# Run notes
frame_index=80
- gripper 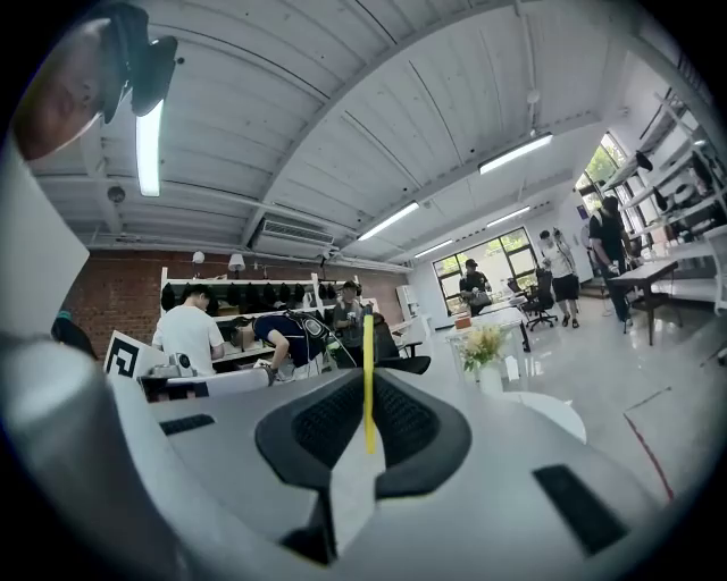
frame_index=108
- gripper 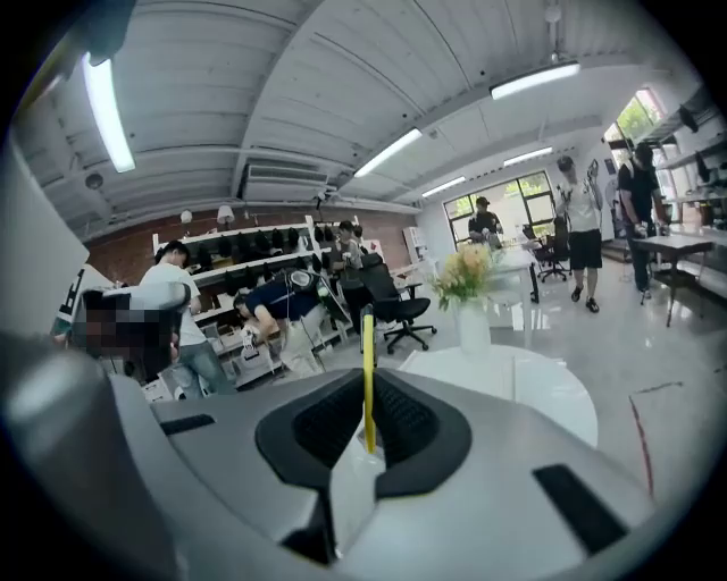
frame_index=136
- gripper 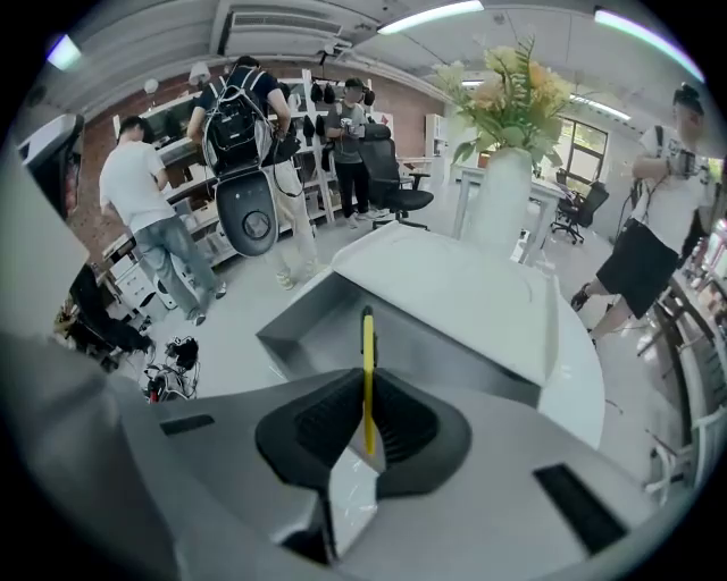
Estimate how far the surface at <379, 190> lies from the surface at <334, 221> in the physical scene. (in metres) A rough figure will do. 1.1 meters
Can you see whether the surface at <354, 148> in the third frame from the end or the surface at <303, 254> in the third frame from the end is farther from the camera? the surface at <303, 254> in the third frame from the end
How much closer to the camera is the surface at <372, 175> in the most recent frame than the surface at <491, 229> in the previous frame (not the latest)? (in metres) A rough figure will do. 0.9 meters
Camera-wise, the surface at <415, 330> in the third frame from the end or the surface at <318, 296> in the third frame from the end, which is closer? the surface at <318, 296> in the third frame from the end
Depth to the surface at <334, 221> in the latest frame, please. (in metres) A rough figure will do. 2.4 meters
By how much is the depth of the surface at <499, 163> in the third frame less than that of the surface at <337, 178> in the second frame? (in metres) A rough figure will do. 3.0 meters
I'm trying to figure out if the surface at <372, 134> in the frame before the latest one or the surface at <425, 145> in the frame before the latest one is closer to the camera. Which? the surface at <372, 134> in the frame before the latest one
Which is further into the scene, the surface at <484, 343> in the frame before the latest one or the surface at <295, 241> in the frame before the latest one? the surface at <295, 241> in the frame before the latest one
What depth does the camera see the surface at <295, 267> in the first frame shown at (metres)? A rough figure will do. 3.2 meters
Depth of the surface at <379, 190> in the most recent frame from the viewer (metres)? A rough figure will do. 1.5 meters
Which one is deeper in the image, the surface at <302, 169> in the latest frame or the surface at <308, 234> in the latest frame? the surface at <302, 169> in the latest frame
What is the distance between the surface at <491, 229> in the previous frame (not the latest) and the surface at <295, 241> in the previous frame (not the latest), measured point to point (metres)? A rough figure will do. 3.0 meters
